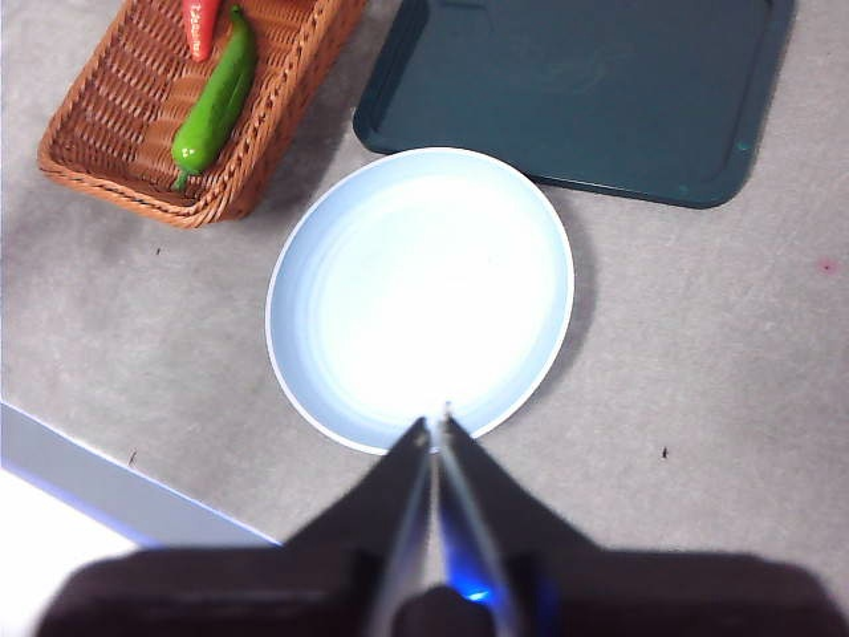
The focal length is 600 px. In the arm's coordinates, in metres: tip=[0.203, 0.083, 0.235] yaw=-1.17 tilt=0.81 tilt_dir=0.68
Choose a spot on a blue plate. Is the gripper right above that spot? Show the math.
Blue plate: at (305, 386)
Spot straight below the gripper: (547, 528)
Offset right in the picture ≈ -0.153 m
Offset up in the picture ≈ 0.089 m
Picture right, in the arm's axes = (cos(yaw), sin(yaw)) = (cos(-1.17), sin(-1.17)) = (0.390, -0.921)
Picture up, in the arm's axes = (-sin(yaw), cos(yaw)) = (0.921, 0.390)
Move = offset right × picture right + offset up × picture up = -0.153 × (0.390, -0.921) + 0.089 × (0.921, 0.390) = (0.022, 0.176) m
New position = tip + move = (0.203, 0.083) + (0.022, 0.176) = (0.225, 0.259) m
Length of the move = √(0.022² + 0.176²) = 0.177 m
Lined up (within 0.02 m)? 0.177 ≥ 0.02, so no
